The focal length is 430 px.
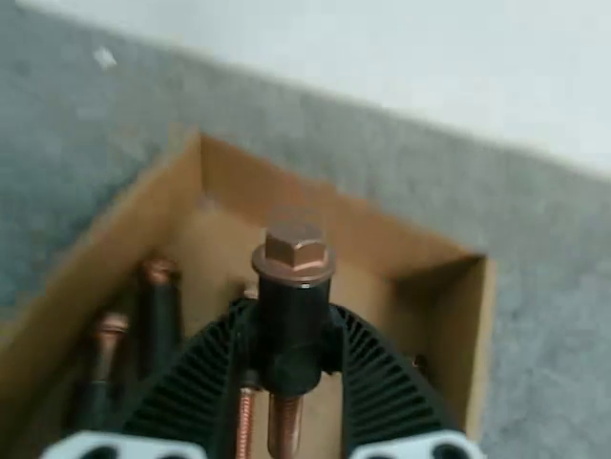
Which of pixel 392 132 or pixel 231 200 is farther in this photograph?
pixel 392 132

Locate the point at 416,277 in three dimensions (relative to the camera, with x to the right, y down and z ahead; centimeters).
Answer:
(5.2, 2.5, 22.2)

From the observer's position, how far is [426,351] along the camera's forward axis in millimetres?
210

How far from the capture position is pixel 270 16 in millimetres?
300

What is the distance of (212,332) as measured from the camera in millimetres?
106

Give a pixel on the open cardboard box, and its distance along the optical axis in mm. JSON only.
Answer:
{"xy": [221, 172], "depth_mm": 221}

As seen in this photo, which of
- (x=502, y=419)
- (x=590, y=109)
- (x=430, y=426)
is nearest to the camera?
(x=430, y=426)

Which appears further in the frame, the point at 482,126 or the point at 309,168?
the point at 482,126

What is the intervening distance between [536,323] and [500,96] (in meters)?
0.17

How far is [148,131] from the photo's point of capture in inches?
10.64

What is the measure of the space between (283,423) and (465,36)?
0.27 metres

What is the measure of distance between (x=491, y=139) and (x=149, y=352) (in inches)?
11.47

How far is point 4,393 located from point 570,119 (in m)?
0.37

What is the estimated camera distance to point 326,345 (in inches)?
4.48

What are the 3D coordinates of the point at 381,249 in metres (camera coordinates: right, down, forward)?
(0.033, 0.010, 0.217)

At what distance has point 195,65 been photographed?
32.0cm

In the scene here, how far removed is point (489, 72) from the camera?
307mm

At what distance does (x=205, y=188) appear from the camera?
9.29 inches
